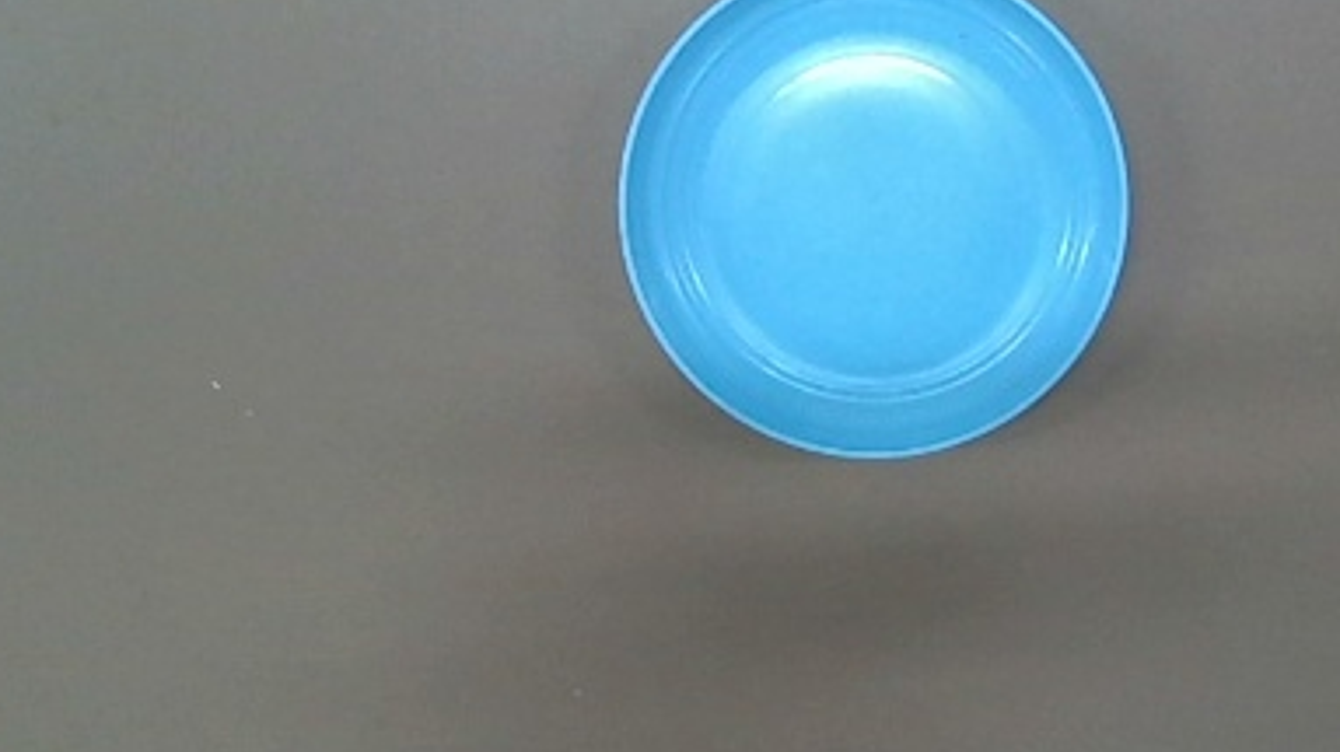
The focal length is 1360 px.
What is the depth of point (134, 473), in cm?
57.7
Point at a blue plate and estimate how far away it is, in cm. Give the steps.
Pixel: (872, 201)
Edges: (617, 206), (1131, 206)
Size in pixels = 1131 − 617 = 514 px
True size ≈ 20.0 cm
Distance from the camera = focal length × true size / size in pixels = 1360 × 20.0 / 514 = 52.9 cm
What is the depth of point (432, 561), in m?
0.58
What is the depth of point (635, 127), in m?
0.52
